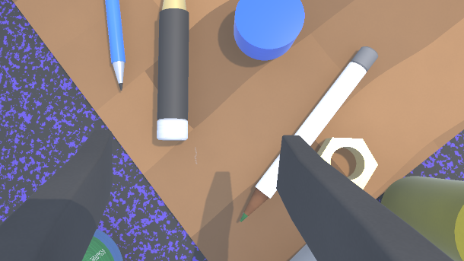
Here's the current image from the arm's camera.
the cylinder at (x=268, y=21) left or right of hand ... right
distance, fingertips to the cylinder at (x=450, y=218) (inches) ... 3.8
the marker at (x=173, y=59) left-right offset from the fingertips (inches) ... left 0.3
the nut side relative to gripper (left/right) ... right
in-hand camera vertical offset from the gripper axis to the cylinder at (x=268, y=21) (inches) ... up 1.8
